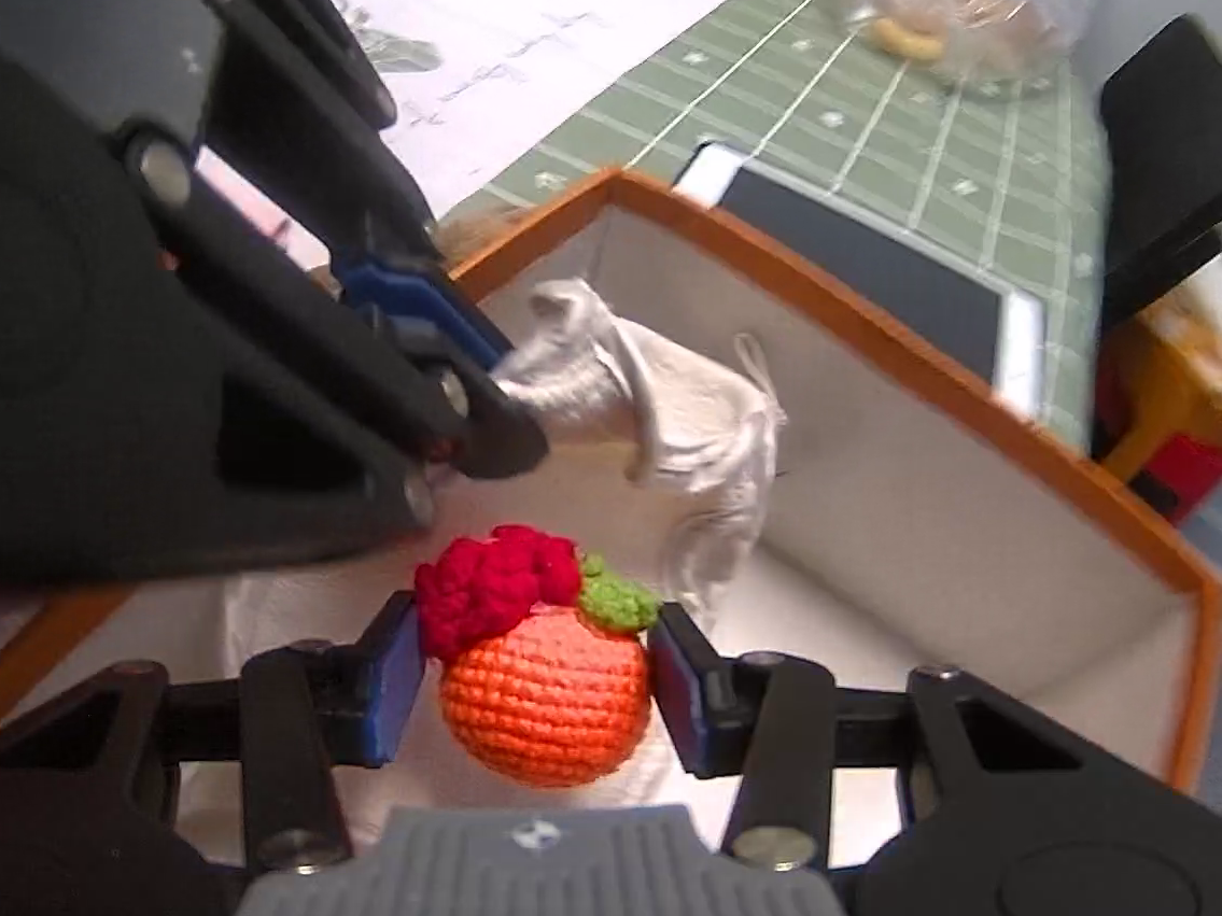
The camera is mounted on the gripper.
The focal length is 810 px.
Any idea how wide the orange crocheted ball located at (549, 700) is? Give it in centimetres. No need to be exact. Answer in a sentence.

From the image, the width of the orange crocheted ball located at (549, 700) is estimated at 3 cm.

